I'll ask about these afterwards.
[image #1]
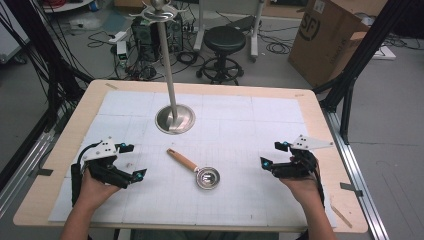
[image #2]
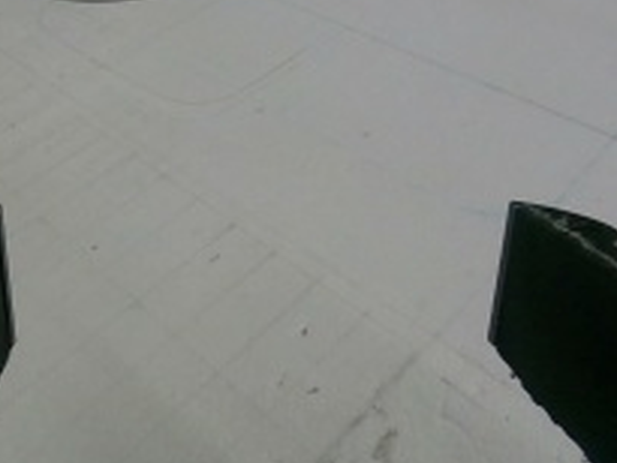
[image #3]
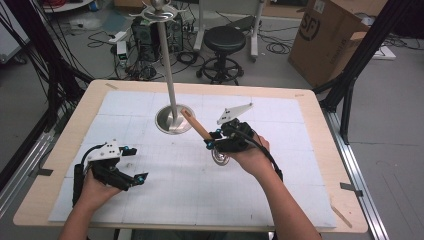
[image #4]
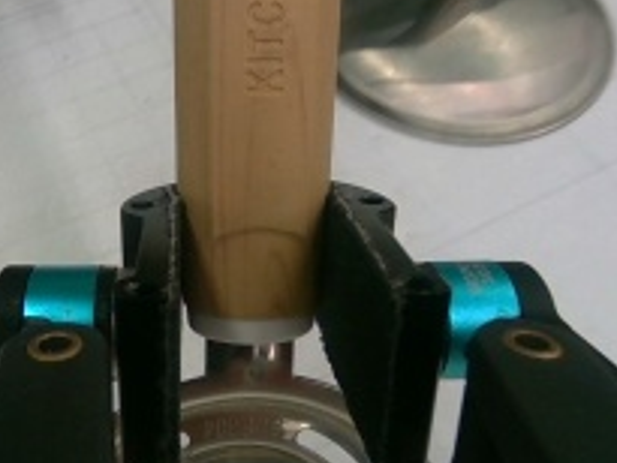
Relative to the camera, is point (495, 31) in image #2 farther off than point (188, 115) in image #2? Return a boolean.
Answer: true
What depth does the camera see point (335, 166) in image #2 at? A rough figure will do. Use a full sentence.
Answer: In camera coordinates, point (335, 166) in image #2 has a depth of 258 mm.
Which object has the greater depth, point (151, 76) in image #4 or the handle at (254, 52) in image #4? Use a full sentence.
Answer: Between point (151, 76) in image #4 and the handle at (254, 52) in image #4, the more distant from the lens is point (151, 76) in image #4.
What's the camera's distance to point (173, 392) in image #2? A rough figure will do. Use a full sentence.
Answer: In camera coordinates, point (173, 392) in image #2 has a depth of 189 mm.
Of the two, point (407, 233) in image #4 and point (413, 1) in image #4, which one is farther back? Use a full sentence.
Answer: Between point (407, 233) in image #4 and point (413, 1) in image #4, the object deeper in the scene is point (413, 1) in image #4.
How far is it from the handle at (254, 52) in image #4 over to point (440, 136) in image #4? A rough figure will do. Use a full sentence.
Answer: The Euclidean distance from the handle at (254, 52) in image #4 to point (440, 136) in image #4 measures 222 mm.
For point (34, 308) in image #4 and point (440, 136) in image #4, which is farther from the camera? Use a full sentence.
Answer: Of point (34, 308) in image #4 and point (440, 136) in image #4, the more remote from the camera is point (440, 136) in image #4.
